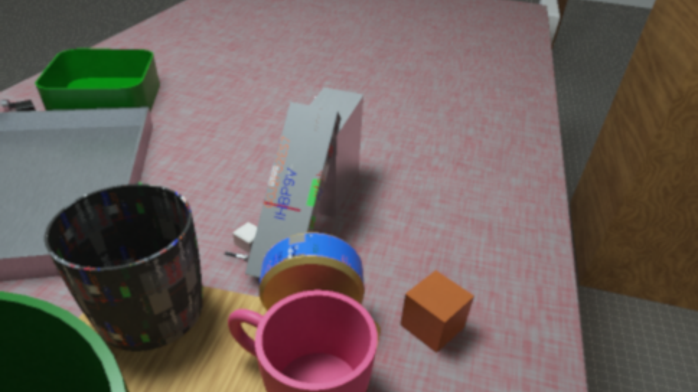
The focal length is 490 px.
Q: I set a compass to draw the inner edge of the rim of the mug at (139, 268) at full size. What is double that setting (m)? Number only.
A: 0.10
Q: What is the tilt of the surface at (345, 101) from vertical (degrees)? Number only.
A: 90
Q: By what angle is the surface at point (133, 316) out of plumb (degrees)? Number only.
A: 4
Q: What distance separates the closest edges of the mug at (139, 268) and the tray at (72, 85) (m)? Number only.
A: 0.27
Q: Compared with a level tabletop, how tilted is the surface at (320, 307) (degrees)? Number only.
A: 88
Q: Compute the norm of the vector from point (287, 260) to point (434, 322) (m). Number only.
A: 0.13
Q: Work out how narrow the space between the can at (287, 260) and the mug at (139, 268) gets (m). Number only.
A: 0.05
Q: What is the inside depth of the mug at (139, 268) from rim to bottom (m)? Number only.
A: 0.09
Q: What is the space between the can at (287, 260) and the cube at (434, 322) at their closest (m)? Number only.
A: 0.03
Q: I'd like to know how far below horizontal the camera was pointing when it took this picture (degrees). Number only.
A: 36
